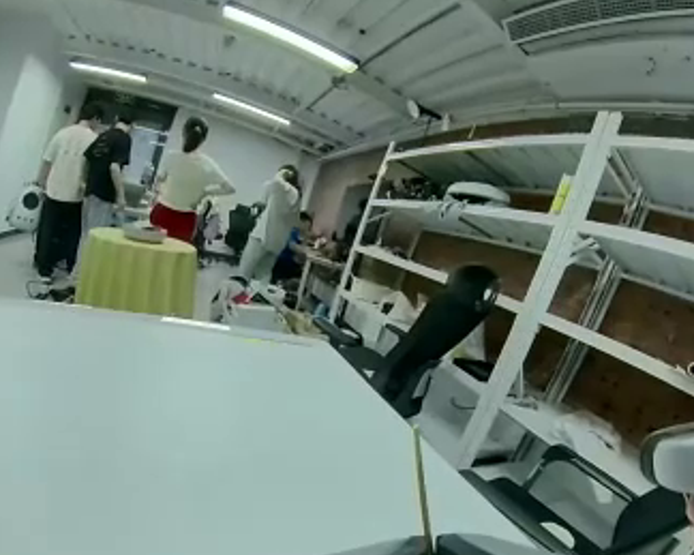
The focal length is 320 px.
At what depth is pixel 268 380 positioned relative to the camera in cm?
44.8

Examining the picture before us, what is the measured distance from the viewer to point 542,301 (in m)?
1.25

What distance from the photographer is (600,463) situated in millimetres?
835

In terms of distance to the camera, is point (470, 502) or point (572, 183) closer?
point (470, 502)

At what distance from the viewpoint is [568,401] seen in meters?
1.52

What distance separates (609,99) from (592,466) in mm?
2374

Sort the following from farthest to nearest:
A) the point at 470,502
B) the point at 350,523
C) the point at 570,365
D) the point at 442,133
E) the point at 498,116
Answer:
1. the point at 442,133
2. the point at 498,116
3. the point at 570,365
4. the point at 470,502
5. the point at 350,523

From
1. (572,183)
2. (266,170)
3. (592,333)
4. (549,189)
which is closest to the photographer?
(592,333)

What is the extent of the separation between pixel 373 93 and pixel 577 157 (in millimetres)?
2969

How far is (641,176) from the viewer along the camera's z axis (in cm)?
126.0

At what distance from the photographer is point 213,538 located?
0.18m

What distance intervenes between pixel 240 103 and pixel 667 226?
5760 millimetres

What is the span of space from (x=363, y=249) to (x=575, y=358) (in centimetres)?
195.5

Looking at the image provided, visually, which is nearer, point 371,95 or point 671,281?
point 671,281

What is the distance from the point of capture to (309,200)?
7.13 meters

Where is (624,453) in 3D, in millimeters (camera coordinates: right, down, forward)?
(1268, 744, 979)

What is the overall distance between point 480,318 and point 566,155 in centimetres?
101.0

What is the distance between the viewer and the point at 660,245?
865 millimetres

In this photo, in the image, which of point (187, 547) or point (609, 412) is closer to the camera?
point (187, 547)

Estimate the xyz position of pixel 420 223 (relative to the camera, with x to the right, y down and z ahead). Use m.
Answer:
(0.752, -0.580, 3.439)

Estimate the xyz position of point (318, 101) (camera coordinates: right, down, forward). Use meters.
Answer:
(-0.514, -2.719, 5.135)

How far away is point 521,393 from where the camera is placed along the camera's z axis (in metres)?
1.39

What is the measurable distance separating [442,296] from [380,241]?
2.04 meters
